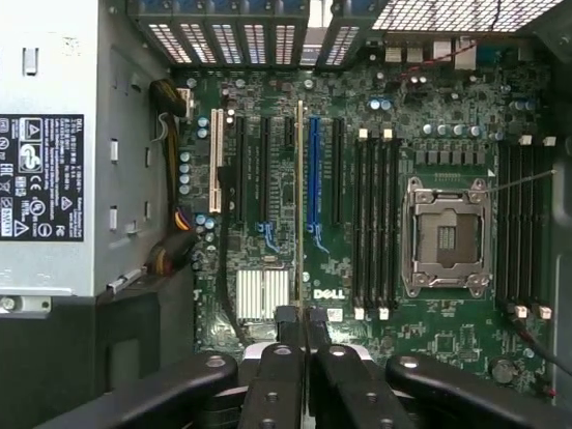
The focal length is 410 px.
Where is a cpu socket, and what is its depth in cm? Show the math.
Pixel: (447, 224)
Edges: (446, 287), (447, 189)
Size in the image = √((447 - 446)² + (287 - 189)²) = 98 px
Physical size ≈ 8.3 cm
Distance = focal length × physical size / size in the image = 410 × 8.3 / 98 = 34.7 cm
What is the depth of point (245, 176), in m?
0.348
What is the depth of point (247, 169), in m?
0.349
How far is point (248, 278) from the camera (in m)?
0.343
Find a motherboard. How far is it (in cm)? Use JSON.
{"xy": [389, 208], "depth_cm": 34.9}
